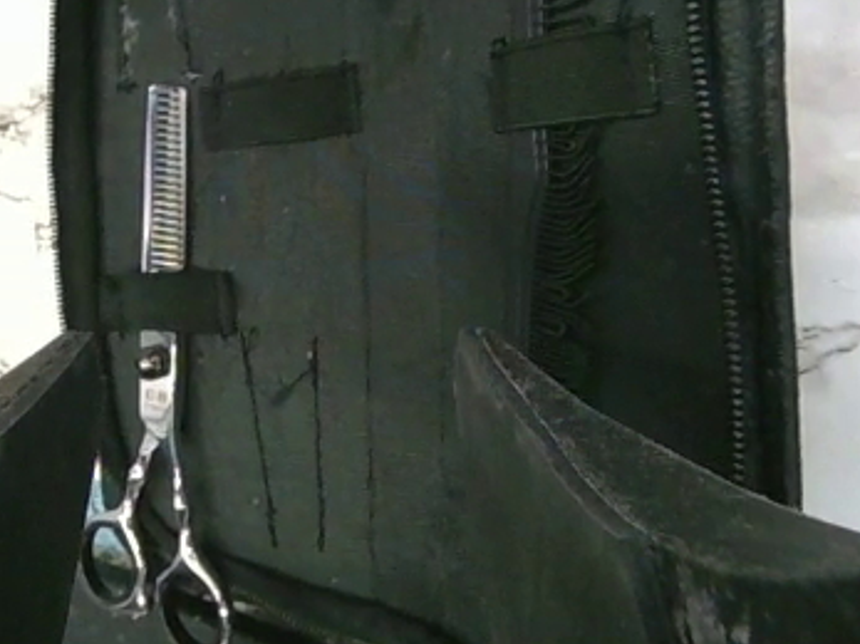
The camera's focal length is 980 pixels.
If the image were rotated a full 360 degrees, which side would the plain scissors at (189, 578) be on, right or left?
left

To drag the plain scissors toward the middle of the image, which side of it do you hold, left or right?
right

